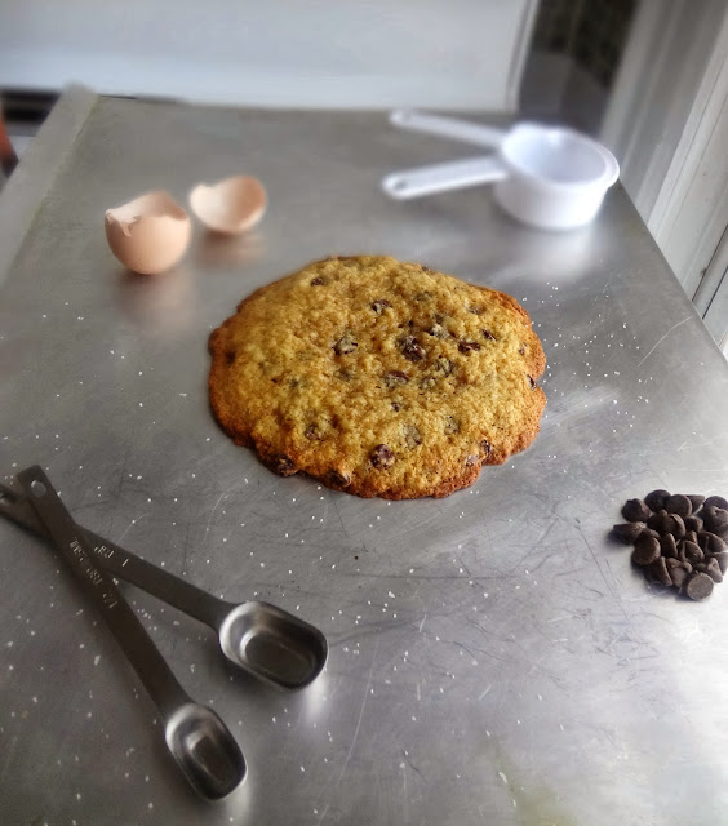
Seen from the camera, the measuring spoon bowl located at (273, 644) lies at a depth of 387 mm.
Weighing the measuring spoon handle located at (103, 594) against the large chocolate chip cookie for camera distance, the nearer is the measuring spoon handle.
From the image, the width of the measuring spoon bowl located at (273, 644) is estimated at 24 mm.
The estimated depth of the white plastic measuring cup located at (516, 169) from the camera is 541 mm.
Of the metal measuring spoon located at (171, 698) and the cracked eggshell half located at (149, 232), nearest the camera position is the metal measuring spoon.
